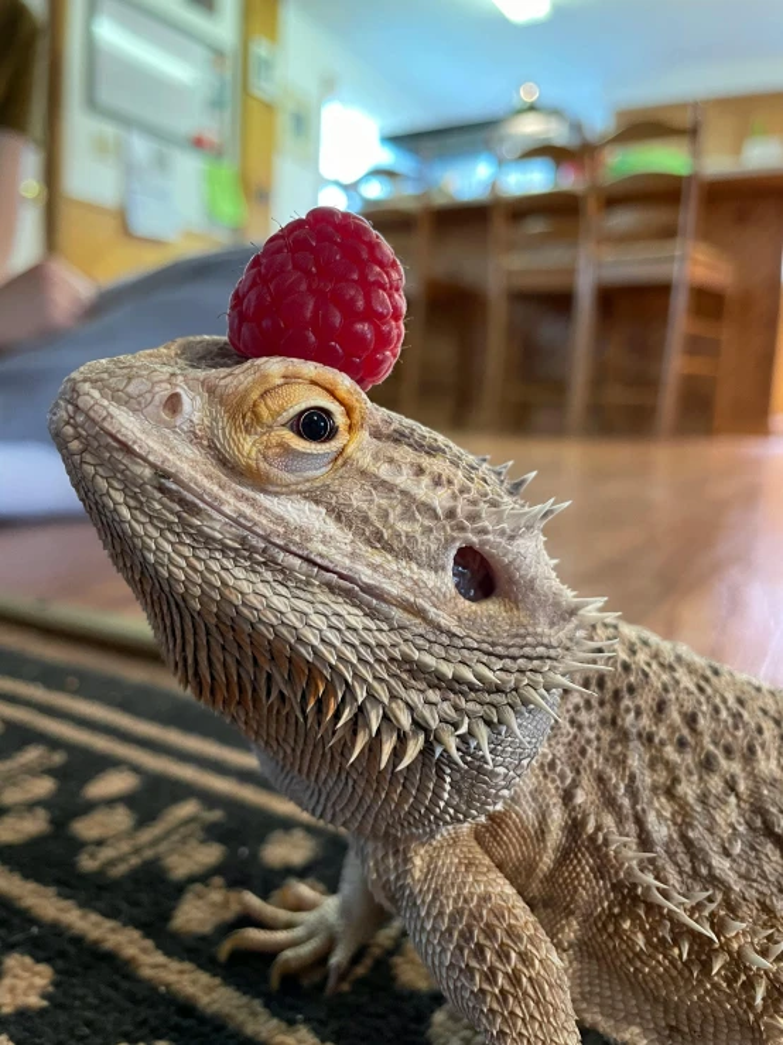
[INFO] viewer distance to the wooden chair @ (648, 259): 356.4 cm
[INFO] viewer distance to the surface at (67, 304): 192.7 cm
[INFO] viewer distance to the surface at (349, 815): 104.4 cm
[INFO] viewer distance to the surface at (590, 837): 104.8 cm
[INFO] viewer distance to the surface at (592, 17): 493.2 cm
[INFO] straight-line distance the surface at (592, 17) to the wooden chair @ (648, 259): 195.1 cm
